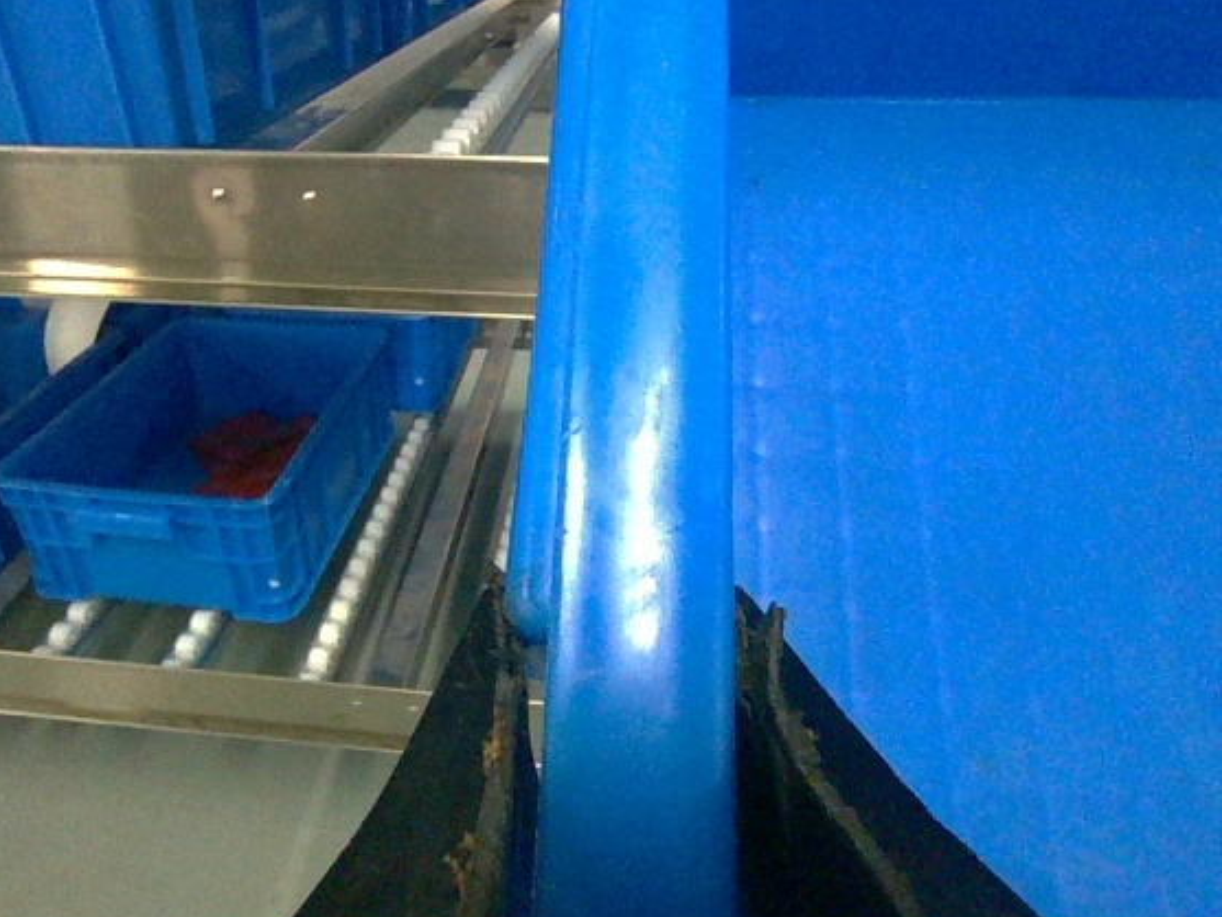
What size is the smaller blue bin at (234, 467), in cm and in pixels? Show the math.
Real span: about 40.7 cm
Opposite edges: (18, 451), (370, 478)
Apparent span = sqrt((370 - 18)^2 + (478 - 451)^2) = 353 px
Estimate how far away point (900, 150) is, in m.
0.27
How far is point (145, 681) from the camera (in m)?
0.91
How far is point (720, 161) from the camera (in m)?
0.09
